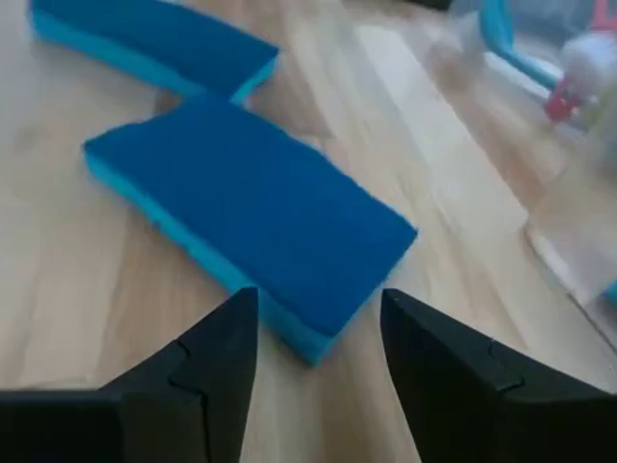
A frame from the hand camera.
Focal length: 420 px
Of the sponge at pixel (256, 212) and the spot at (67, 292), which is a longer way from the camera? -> the sponge at pixel (256, 212)
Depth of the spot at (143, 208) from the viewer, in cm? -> approximately 13.6 cm
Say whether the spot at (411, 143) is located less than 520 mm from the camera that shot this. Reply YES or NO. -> YES
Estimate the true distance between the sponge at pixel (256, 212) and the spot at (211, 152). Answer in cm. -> approximately 3.3 cm
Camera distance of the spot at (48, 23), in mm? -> approximately 193 mm
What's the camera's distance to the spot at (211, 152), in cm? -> approximately 15.4 cm
